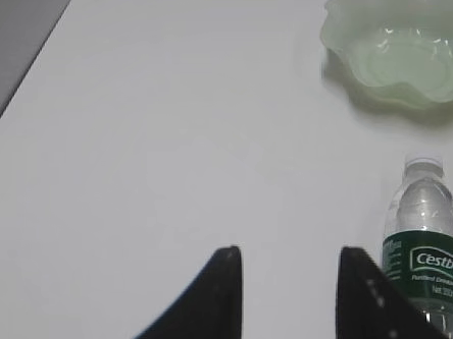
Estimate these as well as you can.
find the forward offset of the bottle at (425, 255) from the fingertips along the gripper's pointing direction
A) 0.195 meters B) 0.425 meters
A
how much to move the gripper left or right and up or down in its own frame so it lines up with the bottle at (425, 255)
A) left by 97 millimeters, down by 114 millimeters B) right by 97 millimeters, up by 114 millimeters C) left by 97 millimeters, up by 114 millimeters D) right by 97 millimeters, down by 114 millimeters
D
